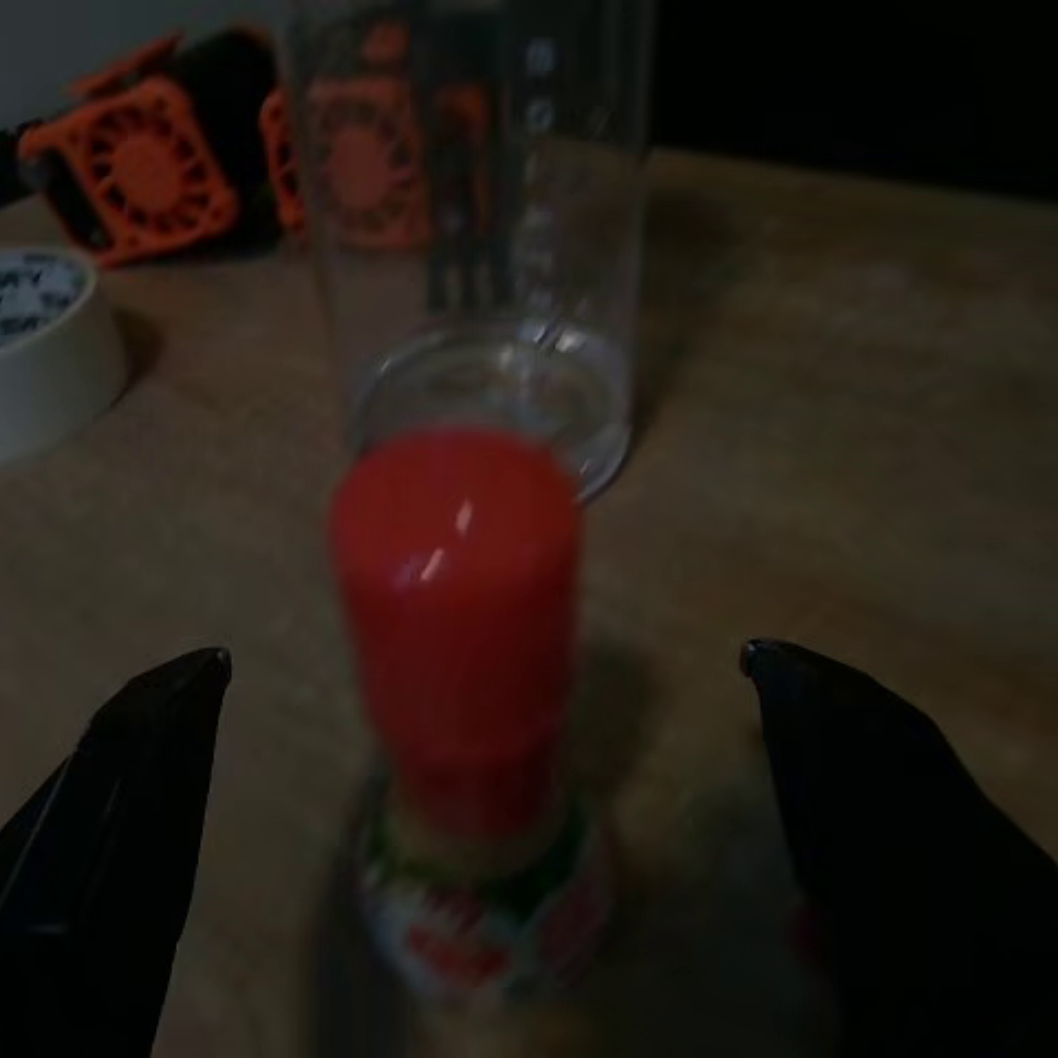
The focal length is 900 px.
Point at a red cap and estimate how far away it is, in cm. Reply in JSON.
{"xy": [457, 530], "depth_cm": 7.9}
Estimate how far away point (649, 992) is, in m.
0.13
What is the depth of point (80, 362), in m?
0.27
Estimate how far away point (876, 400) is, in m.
0.23
